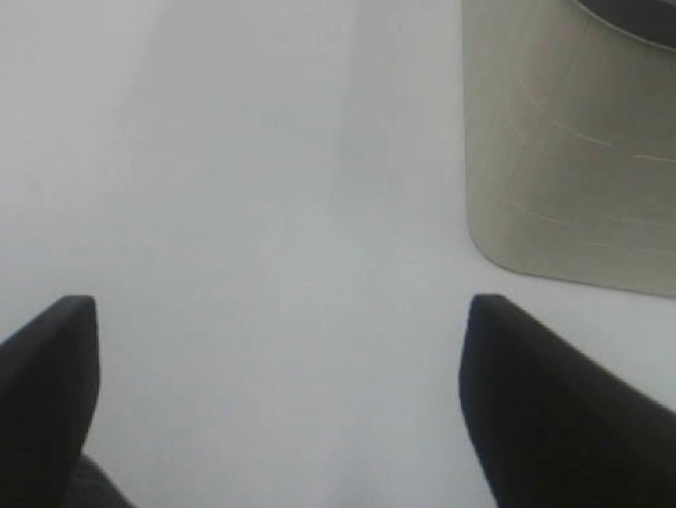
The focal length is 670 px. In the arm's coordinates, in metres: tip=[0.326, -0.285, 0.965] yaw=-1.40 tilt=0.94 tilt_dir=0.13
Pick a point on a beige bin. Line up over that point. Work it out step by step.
Beige bin: pixel (573, 138)
Going straight down, the gripper lands at: (243, 504)
Gap right in the image ≈ 0.142 m
Gap up in the image ≈ 0.136 m
Image right, in the arm's axes = (cos(yaw), sin(yaw)) = (cos(-1.40), sin(-1.40)) = (0.170, -0.985)
Image up, in the arm's axes = (-sin(yaw), cos(yaw)) = (0.985, 0.170)
Move = gap right · image right + gap up · image up = 0.142 · (0.170, -0.985) + 0.136 · (0.985, 0.170) = (0.158, -0.117) m
Target = tip + move = (0.326, -0.285) + (0.158, -0.117) = (0.484, -0.402) m
Distance to move = √(0.158² + (-0.117)²) = 0.197 m
Lined up before the move (within 0.02 m)? 0.197 ≥ 0.02, so no
